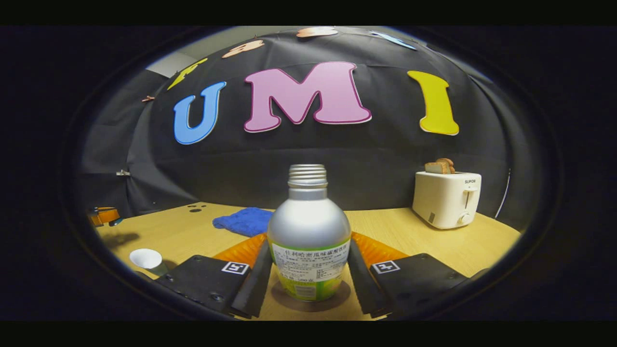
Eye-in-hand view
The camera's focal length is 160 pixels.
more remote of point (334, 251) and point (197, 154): point (197, 154)
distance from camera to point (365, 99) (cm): 36.2
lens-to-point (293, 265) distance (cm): 9.4
